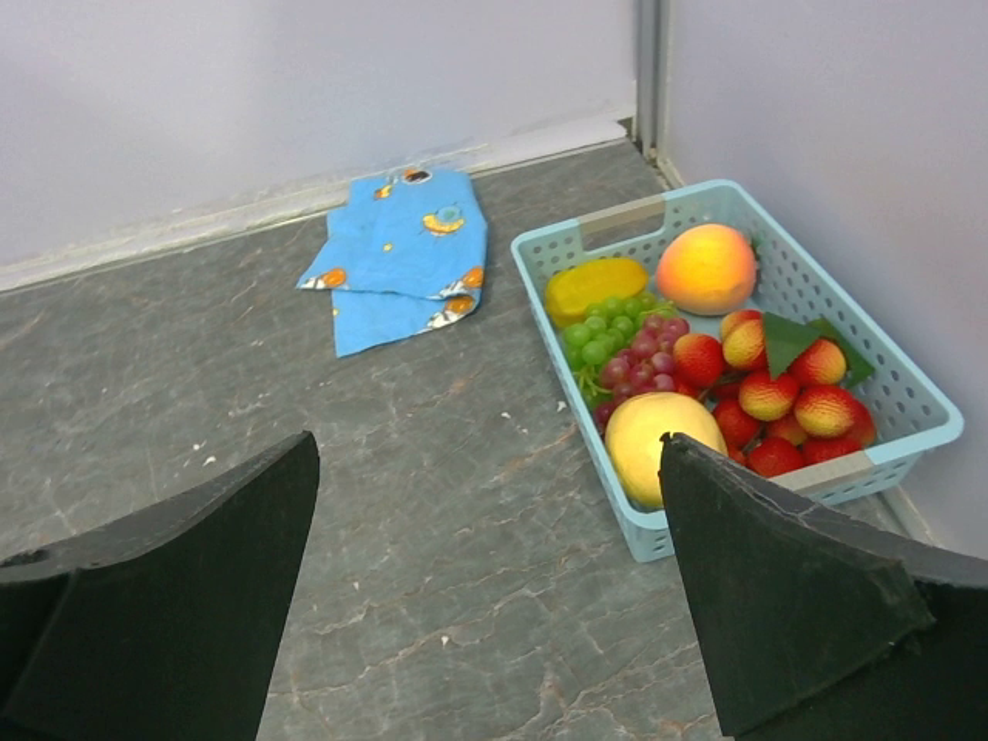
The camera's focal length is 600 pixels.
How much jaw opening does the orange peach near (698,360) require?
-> 0.034 meters
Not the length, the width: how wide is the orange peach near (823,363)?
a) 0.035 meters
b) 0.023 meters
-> a
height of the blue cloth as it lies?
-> 0.024 meters
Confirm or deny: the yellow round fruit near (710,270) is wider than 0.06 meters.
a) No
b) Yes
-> b
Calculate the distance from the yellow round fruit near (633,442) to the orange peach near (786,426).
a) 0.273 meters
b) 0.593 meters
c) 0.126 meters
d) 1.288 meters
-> c
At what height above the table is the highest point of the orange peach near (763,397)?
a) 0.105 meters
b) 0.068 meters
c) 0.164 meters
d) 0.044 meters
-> b
